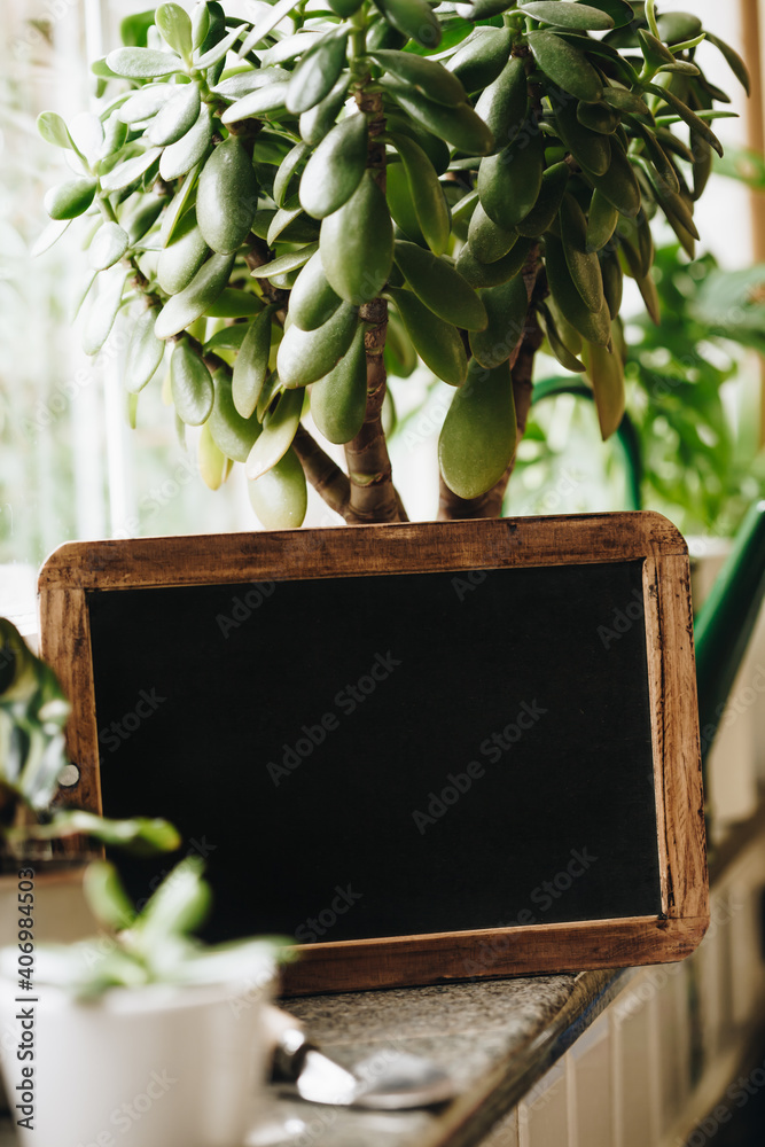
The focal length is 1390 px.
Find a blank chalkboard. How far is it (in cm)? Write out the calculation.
Pixel: (404, 735)
Opposite edges: (46, 653), (697, 800)
Apparent size = √((697 - 46)² + (800 - 653)²) = 667 px
Actual size ≈ 28.3 cm
Distance = focal length · actual size / apparent size = 1390 · 28.3 / 667 = 59.0 cm
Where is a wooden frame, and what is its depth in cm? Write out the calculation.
Pixel: (429, 559)
Opposite edges: (67, 545), (700, 829)
Apparent size = √((700 - 67)² + (829 - 545)²) = 694 px
Actual size ≈ 29.4 cm
Distance = focal length · actual size / apparent size = 1390 · 29.4 / 694 = 58.9 cm
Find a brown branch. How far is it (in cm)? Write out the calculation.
Pixel: (373, 436)
Opposite edges: (373, 519), (376, 92)
Apparent size = √((376 - 373)² + (519 - 92)²) = 427 px
Actual size ≈ 18.9 cm
Distance = focal length · actual size / apparent size = 1390 · 18.9 / 427 = 61.5 cm
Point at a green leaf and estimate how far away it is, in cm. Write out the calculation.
Pixel: (478, 431)
Opposite edges: (465, 497), (502, 363)
Apparent size = √((502 - 465)² + (497 - 363)²) = 139 px
Actual size ≈ 6.0 cm
Distance = focal length · actual size / apparent size = 1390 · 6.0 / 139 = 60.0 cm
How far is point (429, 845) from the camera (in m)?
0.589
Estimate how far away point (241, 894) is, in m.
0.575
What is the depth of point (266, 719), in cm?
58.1
